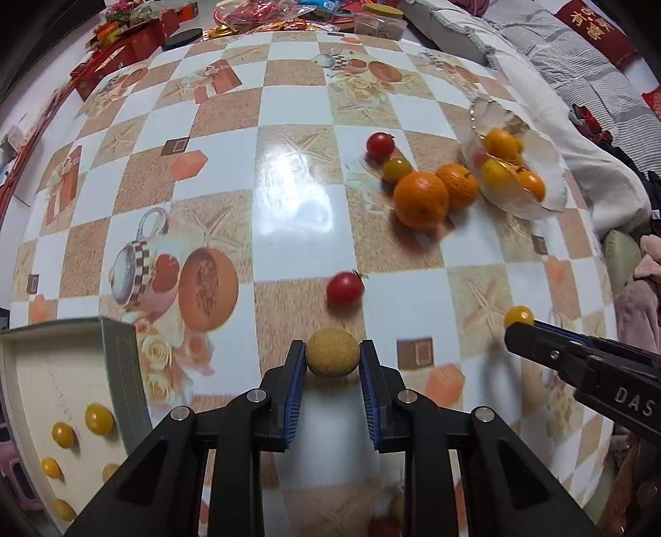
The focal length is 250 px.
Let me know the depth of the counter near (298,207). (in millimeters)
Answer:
163
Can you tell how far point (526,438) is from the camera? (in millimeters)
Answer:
141
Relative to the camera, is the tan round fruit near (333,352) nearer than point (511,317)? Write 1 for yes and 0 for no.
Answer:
1
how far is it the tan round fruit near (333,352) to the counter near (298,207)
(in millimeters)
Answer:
100
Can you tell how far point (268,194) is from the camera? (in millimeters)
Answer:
162
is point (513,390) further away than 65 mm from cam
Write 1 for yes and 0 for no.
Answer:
1
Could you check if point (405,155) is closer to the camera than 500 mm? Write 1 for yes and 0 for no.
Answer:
1
